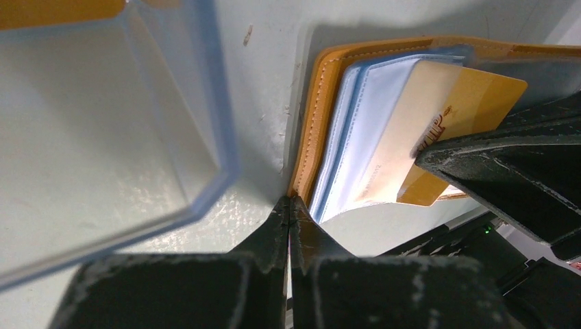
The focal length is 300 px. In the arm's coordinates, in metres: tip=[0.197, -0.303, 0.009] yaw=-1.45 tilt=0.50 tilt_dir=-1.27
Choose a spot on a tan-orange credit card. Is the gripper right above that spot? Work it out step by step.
Tan-orange credit card: pixel (485, 95)
Going straight down, the gripper lands at: (287, 199)
Error right in the image ~ 0.087 m
Error up in the image ~ 0.048 m
Image right, in the arm's axes = (cos(yaw), sin(yaw)) = (cos(-1.45), sin(-1.45)) = (0.121, -0.993)
Image up, in the arm's axes = (-sin(yaw), cos(yaw)) = (0.993, 0.121)
Move = error right * image right + error up * image up = 0.087 * (0.121, -0.993) + 0.048 * (0.993, 0.121) = (0.058, -0.081) m
Goal = tip + move = (0.197, -0.303) + (0.058, -0.081) = (0.255, -0.384) m
Distance to move = sqrt(0.058**2 + (-0.081)**2) = 0.100 m
Lined up (within 0.02 m)? 0.100 >= 0.02, so no
